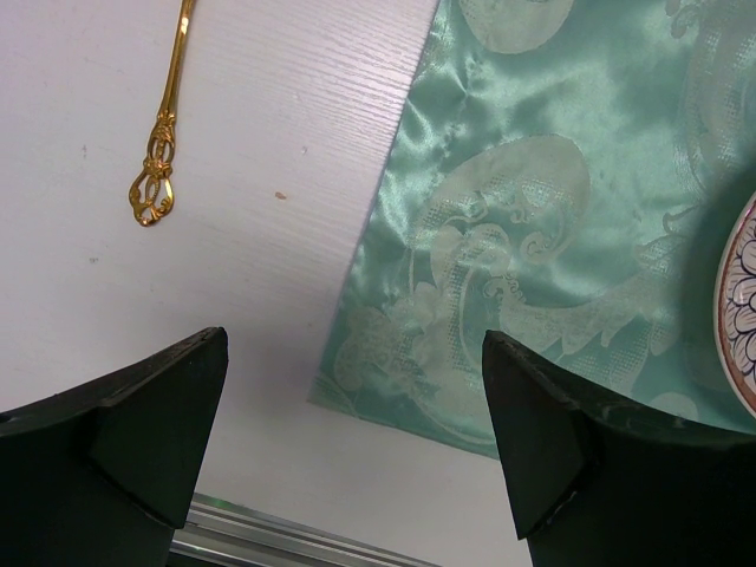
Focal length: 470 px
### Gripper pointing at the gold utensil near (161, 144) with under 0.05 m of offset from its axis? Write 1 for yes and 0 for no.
0

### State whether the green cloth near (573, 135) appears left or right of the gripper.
Right.

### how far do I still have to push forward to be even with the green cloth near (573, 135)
Around 15.0 cm.

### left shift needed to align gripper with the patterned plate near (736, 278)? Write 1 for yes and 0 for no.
0

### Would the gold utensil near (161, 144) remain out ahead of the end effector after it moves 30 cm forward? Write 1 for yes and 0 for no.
0

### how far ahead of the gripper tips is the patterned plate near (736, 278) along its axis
Around 9.4 cm.

